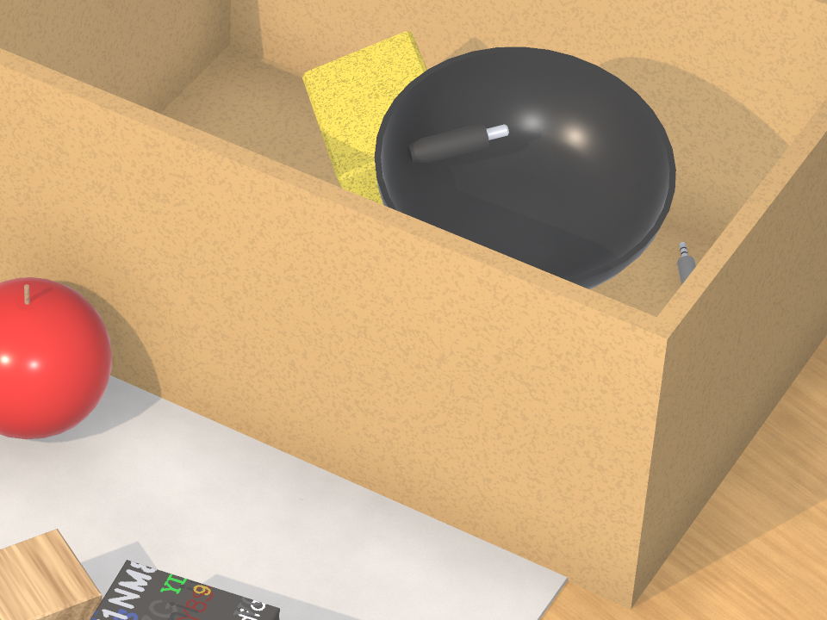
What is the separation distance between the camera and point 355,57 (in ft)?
5.577

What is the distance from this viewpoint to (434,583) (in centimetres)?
157.3

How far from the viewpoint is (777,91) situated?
5.510 feet

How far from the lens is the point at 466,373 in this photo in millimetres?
1532

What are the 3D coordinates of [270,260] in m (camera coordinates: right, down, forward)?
(-0.065, -0.022, 1.554)

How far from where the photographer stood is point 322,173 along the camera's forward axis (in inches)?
70.08

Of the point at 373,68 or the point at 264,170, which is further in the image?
the point at 373,68

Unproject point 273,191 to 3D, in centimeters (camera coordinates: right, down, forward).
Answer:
(-6.2, -5.3, 152.6)

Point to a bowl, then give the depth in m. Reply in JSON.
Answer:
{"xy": [549, 169], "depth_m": 1.640}

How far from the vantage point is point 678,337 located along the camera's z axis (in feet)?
4.822

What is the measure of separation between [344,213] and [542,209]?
0.483 ft

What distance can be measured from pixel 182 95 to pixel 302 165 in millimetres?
85

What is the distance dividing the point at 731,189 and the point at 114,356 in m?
0.326

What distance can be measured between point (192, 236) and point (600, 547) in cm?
23.4

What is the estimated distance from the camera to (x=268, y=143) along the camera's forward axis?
179.6 centimetres

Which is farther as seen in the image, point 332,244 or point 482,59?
point 482,59

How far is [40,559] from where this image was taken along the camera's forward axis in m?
1.511
